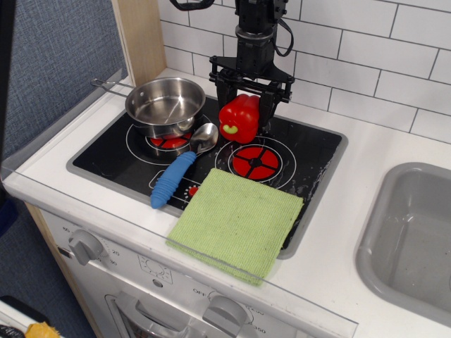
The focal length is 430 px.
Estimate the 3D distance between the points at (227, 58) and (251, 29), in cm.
6.2
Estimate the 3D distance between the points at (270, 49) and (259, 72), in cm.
3.0
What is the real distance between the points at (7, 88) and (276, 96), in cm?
34.9
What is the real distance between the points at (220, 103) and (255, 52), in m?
0.085
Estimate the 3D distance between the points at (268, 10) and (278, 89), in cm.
8.7
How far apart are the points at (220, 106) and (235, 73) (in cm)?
4.3
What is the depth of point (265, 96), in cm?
47.8
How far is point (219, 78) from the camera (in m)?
0.493
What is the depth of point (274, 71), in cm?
47.8
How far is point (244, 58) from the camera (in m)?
0.464
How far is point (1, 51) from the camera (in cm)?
15.9
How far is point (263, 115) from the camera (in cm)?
49.5
